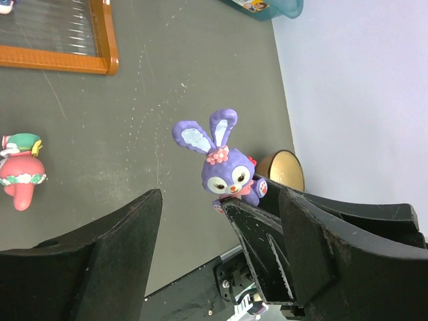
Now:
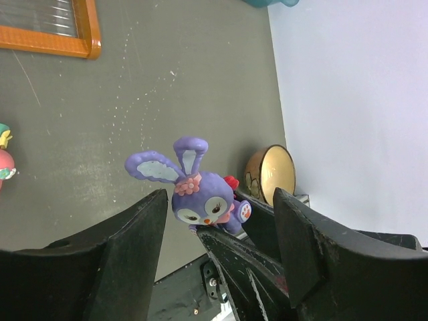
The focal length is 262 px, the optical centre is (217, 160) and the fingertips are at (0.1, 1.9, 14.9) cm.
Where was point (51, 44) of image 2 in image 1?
[75, 63]
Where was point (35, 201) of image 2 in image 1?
[61, 204]
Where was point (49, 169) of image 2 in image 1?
[74, 175]
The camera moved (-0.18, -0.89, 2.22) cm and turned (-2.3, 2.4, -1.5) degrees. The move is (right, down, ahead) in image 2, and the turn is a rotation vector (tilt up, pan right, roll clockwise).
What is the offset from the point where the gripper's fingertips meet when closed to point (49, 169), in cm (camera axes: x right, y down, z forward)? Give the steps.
Match in image 1: (74, 175)
Lens distortion: small
Corrected for the turn = (74, 175) rotated by (2.3, -2.4, 1.5) degrees = (59, 161)
Parallax in x = 59 - 49 = 10 px
Pixels from centre = 59 - 217 = -158 px
Depth = (focal length * move right - pixels from centre * move ahead) / parallax = (262 * (-0.18) - (-158) * 2.22) / 10 = (-47.16 - (-350.76)) / 10 = 303.6 / 10 = 30.4 cm
Right of the camera: about -19.7 cm
Down from the camera: about 1.0 cm
From the fingertips = (right, down, depth) - fingertips = (-19.7, 1.0, 30.4) - (0.1, 1.9, 14.9) = (-19.8, -0.9, 15.5) cm
Would closing now pinch that exact spot? no
